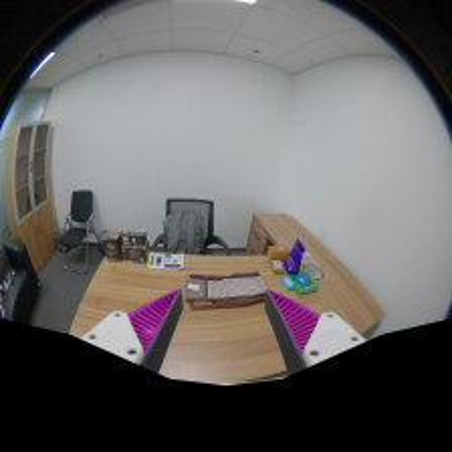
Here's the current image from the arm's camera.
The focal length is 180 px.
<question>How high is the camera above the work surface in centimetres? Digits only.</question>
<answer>59.6</answer>
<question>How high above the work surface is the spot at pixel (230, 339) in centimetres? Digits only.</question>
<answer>0.0</answer>
